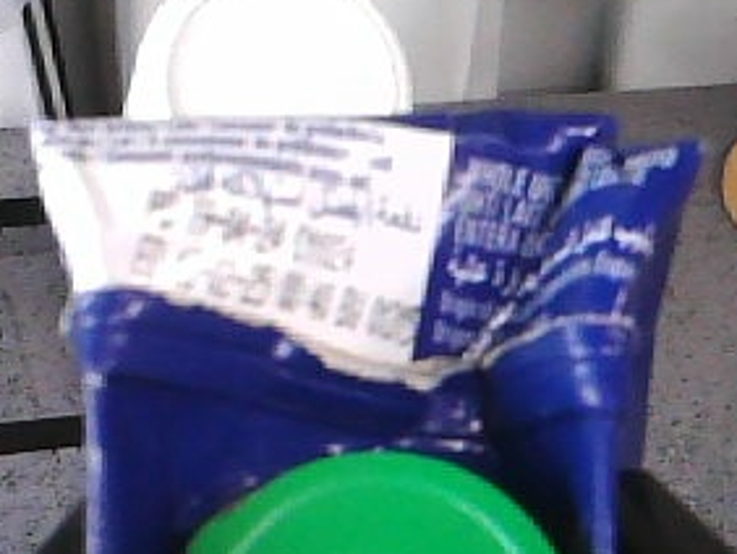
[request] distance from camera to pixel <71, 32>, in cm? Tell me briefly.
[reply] Measured from the camera, pixel <71, 32> is 57.8 cm away.
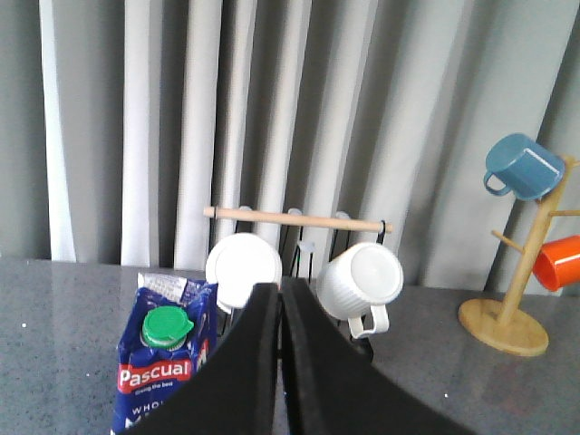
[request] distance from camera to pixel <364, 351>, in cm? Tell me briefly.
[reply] Measured from the camera, pixel <364, 351> is 59.6 cm away.
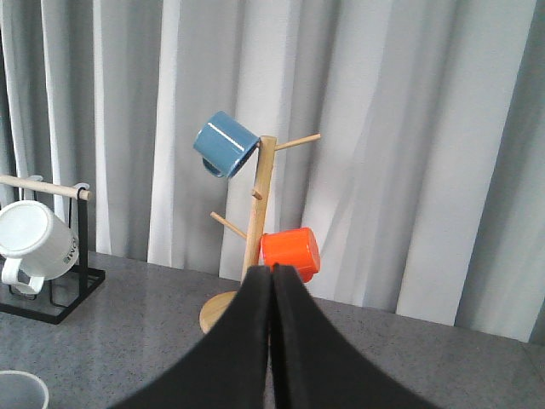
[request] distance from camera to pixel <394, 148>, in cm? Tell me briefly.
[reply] Measured from the camera, pixel <394, 148> is 63.4 cm away.
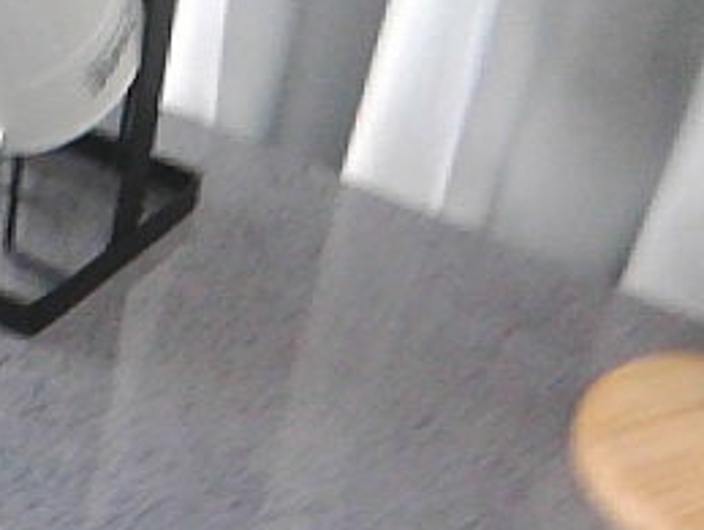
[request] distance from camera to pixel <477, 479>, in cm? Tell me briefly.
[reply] Measured from the camera, pixel <477, 479> is 44.9 cm away.
